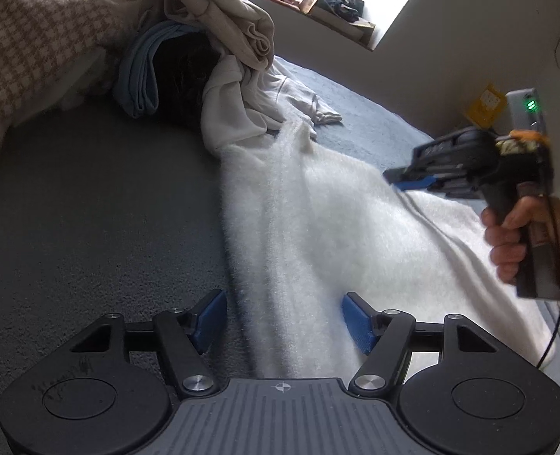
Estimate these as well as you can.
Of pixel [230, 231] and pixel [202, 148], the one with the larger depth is pixel [202, 148].
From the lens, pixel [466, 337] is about 80 mm away.
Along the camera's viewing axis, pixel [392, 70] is 1314 mm out.
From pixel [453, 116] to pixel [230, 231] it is 1854 mm.
